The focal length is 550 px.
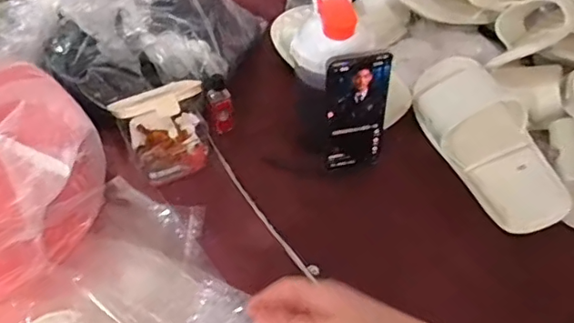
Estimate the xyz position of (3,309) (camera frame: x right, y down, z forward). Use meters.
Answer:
(-0.291, 0.152, 0.537)

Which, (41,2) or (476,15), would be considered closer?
(41,2)

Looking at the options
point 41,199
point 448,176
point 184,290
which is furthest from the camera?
point 448,176

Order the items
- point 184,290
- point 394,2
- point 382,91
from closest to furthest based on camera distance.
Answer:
1. point 184,290
2. point 382,91
3. point 394,2

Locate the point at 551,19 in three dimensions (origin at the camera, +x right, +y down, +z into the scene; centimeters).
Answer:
(46.8, -25.1, 101.3)

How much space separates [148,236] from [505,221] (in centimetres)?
42.6

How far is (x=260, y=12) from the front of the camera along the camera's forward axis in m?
1.011

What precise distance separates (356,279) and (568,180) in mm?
283

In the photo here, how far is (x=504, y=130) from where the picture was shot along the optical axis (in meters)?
0.759

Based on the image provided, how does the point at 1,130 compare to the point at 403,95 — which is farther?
the point at 403,95

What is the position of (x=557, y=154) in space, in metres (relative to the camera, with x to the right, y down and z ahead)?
(0.344, -0.008, 0.721)

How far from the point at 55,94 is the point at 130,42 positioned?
0.651 feet

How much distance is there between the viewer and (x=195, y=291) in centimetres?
57.0

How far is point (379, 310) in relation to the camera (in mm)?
431

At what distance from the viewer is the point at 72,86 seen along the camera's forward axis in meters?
0.717

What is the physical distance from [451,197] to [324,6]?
0.933 feet

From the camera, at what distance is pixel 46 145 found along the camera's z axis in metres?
0.523

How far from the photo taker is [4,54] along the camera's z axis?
0.679 m

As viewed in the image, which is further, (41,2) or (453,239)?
(41,2)

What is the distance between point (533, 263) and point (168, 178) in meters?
0.449

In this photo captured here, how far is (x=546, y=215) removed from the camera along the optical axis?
0.668m

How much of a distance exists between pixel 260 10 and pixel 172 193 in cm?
46.9

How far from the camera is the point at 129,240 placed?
2.066 feet
